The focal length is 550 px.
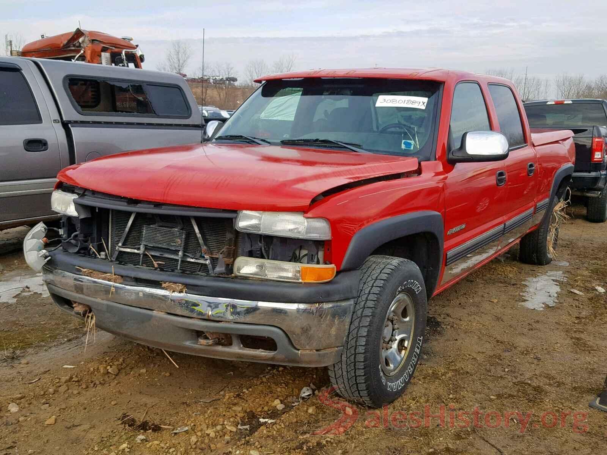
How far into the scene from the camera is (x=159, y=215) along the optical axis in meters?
2.62

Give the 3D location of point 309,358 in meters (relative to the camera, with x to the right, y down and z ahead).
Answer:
(0.02, 0.59, 2.45)

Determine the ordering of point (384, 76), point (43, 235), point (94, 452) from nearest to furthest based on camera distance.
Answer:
1. point (94, 452)
2. point (43, 235)
3. point (384, 76)

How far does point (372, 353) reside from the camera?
8.43 feet

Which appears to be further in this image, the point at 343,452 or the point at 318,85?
the point at 318,85

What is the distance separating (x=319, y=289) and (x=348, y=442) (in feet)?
2.47

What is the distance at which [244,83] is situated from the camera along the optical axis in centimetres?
5034

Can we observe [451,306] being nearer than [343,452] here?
No

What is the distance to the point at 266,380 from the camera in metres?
3.09

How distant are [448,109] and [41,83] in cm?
405

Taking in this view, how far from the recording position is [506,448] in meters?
2.51

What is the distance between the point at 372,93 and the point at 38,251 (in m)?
2.20

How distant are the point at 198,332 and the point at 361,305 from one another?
75 cm

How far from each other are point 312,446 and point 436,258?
1.37m

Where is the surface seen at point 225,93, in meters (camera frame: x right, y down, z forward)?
(-5.86, -10.10, 41.47)

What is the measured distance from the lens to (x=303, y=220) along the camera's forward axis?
2344mm

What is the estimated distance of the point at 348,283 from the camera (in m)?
2.44

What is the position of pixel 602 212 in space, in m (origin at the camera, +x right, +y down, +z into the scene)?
(4.47, -0.22, 8.22)

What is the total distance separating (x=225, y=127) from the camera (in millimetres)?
3980

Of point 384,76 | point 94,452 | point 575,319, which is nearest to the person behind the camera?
point 94,452

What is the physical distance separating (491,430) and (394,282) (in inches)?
33.8

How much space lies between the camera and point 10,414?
2736mm

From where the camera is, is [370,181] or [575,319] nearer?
[370,181]
